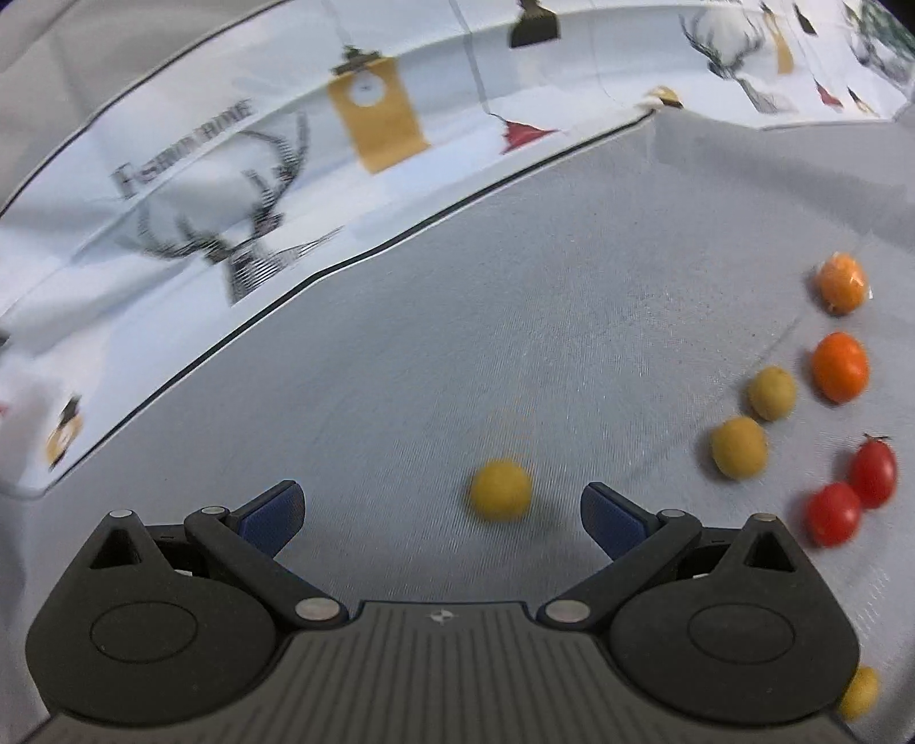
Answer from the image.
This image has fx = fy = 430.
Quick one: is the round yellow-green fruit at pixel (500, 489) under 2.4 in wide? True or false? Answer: True.
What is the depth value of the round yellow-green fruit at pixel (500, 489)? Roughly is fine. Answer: 17 cm.
